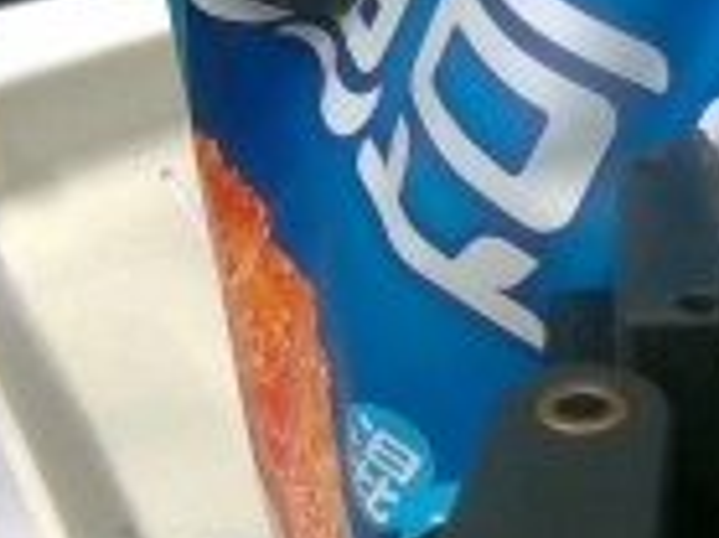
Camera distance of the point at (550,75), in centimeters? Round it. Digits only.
13
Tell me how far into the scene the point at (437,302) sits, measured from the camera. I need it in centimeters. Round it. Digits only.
16
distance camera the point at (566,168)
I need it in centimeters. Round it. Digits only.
13
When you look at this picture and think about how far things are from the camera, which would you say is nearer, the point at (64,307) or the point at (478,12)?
point at (478,12)
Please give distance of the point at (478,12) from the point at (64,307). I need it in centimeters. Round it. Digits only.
24
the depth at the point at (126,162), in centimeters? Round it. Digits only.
38
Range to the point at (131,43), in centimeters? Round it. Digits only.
37
